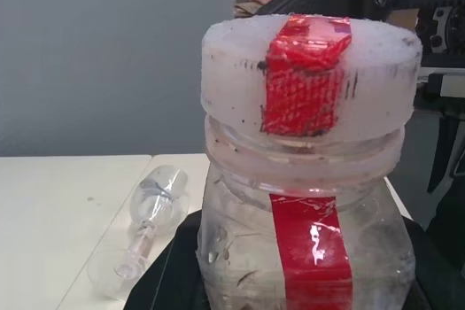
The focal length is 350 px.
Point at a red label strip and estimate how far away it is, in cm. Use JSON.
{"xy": [316, 267], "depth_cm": 5.9}
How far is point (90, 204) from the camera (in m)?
0.487
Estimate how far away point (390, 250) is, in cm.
6.3
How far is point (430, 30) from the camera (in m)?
0.116
